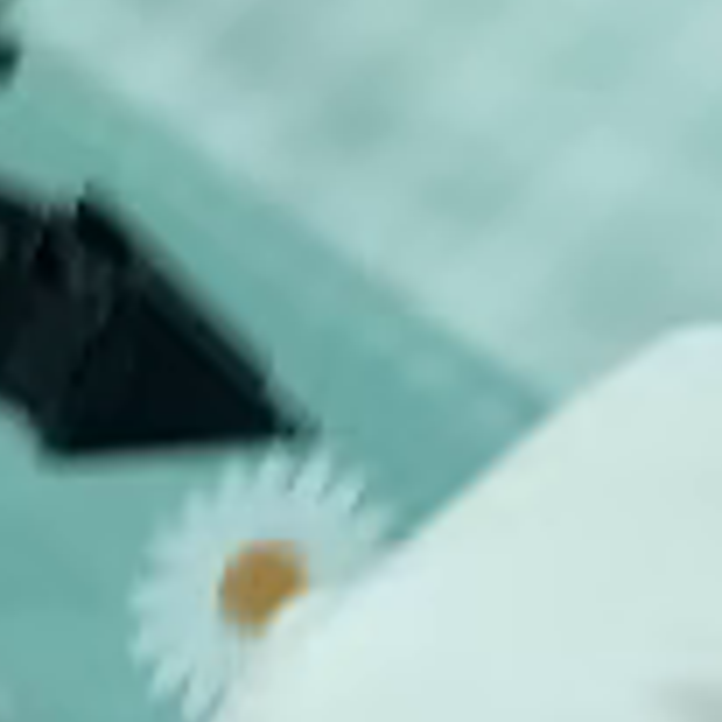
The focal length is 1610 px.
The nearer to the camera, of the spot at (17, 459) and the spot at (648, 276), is the spot at (648, 276).
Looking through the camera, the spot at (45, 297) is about 50.7 cm away.
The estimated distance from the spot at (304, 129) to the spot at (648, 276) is 18.2 cm.
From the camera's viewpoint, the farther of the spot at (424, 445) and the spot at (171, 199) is the spot at (171, 199).
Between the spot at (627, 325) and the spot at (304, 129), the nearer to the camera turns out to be the spot at (627, 325).
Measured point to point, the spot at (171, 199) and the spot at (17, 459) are 13.5 cm apart.
